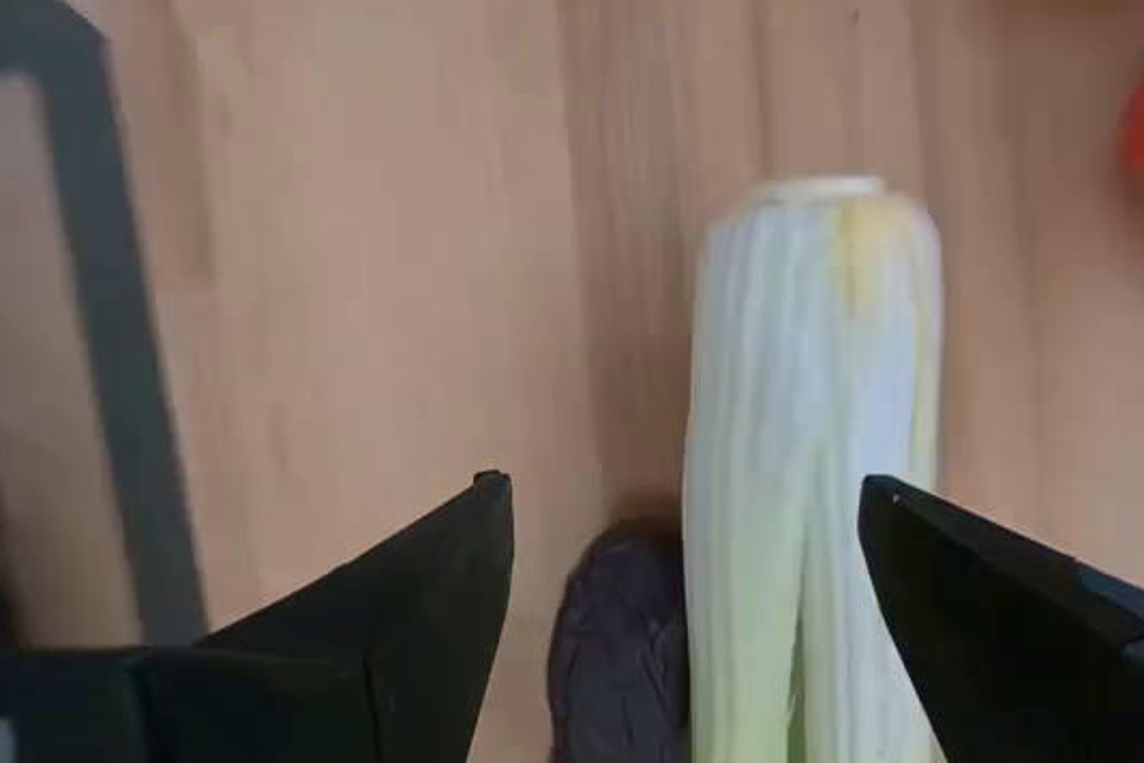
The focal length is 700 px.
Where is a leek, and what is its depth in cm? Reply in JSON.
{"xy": [819, 273], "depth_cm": 13.3}
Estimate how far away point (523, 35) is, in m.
0.182
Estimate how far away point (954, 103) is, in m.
0.167
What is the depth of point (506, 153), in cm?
18.6
